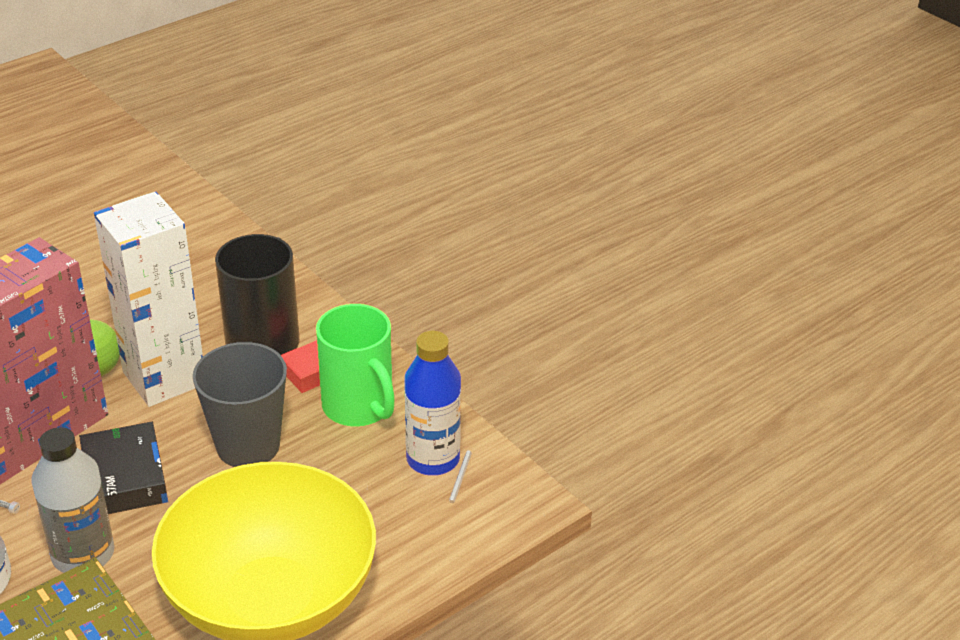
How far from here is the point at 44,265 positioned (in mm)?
1375

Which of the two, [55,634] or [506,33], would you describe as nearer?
[55,634]

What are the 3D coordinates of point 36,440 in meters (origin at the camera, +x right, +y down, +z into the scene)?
(-0.435, 0.118, 1.440)

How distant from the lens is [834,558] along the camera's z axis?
244.6 cm

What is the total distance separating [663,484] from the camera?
8.438 ft

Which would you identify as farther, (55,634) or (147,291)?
(147,291)

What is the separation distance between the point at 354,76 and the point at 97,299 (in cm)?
207.2

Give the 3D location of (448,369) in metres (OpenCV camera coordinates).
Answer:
(-0.030, 0.047, 1.382)

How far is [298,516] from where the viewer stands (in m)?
1.370

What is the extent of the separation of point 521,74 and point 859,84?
840 mm

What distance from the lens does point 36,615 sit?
4.213 ft

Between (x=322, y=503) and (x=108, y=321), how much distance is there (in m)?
0.407

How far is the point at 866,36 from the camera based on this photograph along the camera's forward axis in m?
3.841

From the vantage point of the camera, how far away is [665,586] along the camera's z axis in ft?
7.853

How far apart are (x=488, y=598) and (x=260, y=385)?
39.61 inches

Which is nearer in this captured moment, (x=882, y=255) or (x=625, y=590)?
(x=625, y=590)

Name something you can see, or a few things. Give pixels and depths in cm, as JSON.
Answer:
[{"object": "bottle", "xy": [71, 502], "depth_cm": 128.4}, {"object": "bowl", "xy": [264, 551], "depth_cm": 136.1}]

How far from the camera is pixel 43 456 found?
127.2 cm
